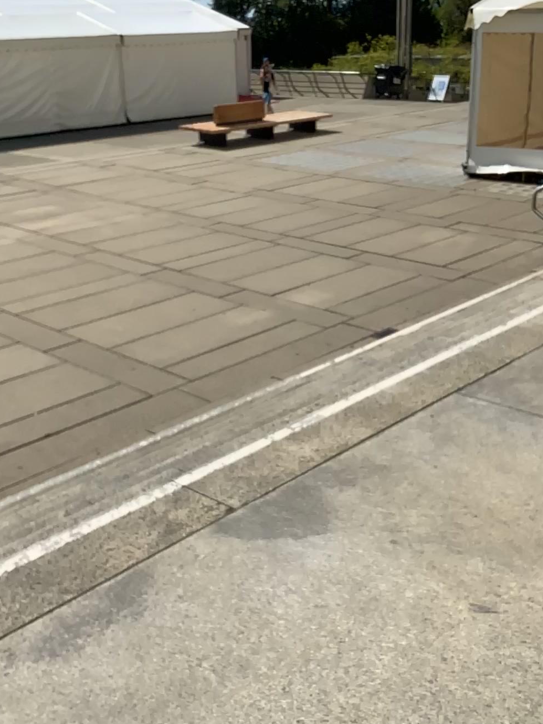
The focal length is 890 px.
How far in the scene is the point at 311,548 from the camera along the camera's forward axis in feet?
9.01

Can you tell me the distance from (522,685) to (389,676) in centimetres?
32

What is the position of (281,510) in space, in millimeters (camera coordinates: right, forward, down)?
(36, 2980, 500)

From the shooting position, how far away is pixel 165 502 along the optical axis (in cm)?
306

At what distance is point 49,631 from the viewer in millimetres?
2433

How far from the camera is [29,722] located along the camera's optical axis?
2.10 meters

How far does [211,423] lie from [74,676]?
1.50 metres

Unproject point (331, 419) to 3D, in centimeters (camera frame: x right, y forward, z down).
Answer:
(24, 359, 24)

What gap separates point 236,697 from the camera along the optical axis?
214 centimetres

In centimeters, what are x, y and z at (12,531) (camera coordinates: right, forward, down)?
(-83, 290, 55)

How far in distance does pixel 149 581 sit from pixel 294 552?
17.5 inches

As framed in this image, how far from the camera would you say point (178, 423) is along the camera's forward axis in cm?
364

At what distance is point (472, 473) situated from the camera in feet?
10.3

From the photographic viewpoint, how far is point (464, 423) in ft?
11.6

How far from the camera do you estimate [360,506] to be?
297cm
